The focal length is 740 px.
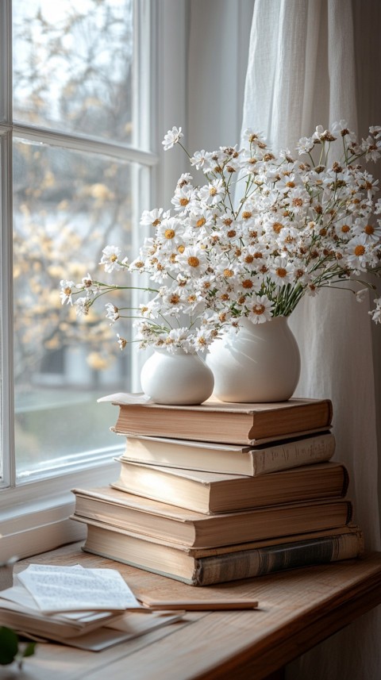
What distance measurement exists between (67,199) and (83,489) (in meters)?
0.51

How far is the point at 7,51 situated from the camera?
46.6 inches

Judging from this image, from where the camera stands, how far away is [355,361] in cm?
132

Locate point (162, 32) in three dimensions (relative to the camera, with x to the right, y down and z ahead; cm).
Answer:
(-6, -61, 147)

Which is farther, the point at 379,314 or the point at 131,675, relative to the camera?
the point at 379,314

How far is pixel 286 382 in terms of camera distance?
1216 mm

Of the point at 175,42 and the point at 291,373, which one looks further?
the point at 175,42

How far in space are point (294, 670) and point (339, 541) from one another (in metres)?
0.33

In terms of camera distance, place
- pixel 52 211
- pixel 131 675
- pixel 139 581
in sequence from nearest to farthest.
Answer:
pixel 131 675 → pixel 139 581 → pixel 52 211

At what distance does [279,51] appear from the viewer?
4.33 feet

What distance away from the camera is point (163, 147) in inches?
58.6

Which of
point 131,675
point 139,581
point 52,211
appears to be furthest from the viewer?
point 52,211

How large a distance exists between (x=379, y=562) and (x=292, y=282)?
0.47m

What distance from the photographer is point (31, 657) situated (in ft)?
2.75

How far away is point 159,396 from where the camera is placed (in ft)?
3.85

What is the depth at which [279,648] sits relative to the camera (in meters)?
0.92

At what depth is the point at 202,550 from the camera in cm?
105

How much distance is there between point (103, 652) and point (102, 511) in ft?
1.12

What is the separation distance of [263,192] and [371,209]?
171 mm

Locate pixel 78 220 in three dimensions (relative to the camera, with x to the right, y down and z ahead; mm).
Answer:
(-205, -218, 1362)

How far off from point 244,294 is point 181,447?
0.84 ft

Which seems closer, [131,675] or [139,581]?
[131,675]

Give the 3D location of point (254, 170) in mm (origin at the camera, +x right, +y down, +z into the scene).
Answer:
(102, -269, 1184)
